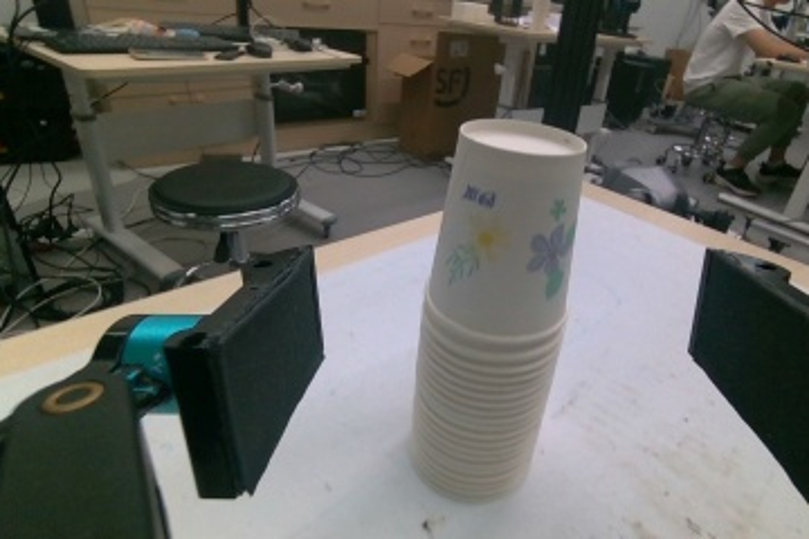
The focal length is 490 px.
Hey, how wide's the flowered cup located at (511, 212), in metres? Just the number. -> 0.056
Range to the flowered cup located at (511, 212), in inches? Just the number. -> 7.5
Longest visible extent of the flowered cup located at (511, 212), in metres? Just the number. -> 0.090
